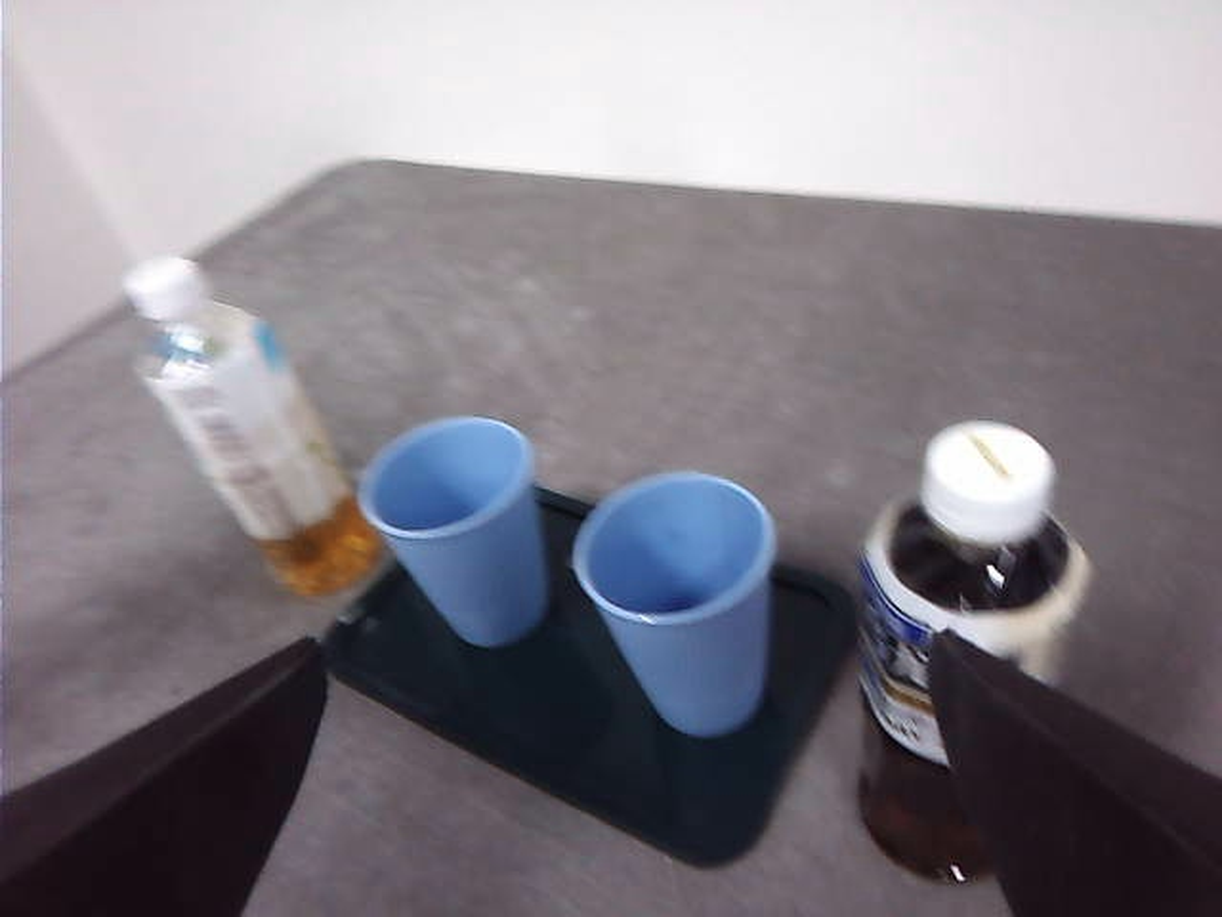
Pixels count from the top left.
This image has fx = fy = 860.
Operator: Regardless of apparent size in the photo, which is smaller, the blue cup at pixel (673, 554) or the white cap at pixel (986, 488)?
Robot: The white cap
Operator: relative to the camera, is the dark tea bottle farther or closer than the blue cup?
Robot: Closer
Operator: The black tray at pixel (554, 707) is the goal; which way does the white cap at pixel (986, 488) move relative to the camera: farther or closer?
Robot: Farther
Operator: Versus the dark tea bottle, is the blue cup further right or further left in the image?
Robot: Left
Operator: To bring the blue cup to the white cap at pixel (986, 488), is the motion to the right or to the left in the image?
Robot: Right
